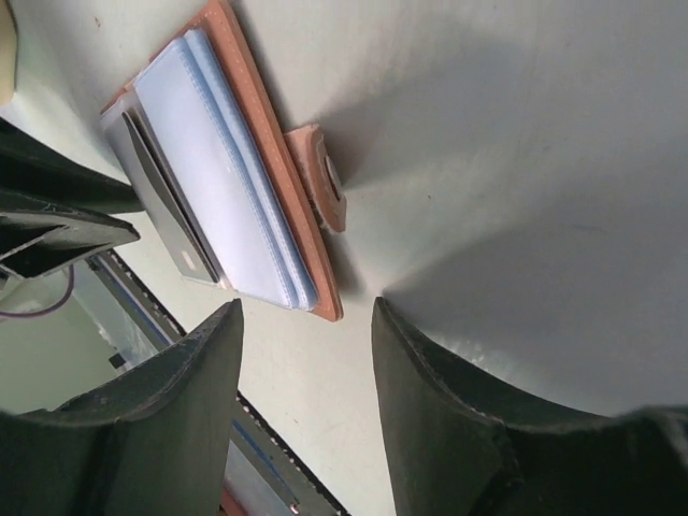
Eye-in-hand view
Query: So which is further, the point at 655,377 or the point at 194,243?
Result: point at 194,243
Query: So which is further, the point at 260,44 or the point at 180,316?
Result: point at 180,316
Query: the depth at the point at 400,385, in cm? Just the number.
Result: 10.5
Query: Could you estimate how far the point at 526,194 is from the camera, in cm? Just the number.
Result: 9.4
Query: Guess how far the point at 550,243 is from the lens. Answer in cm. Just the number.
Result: 9.6
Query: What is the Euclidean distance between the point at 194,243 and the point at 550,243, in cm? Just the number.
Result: 16.6
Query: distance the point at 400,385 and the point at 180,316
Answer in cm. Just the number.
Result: 30.2
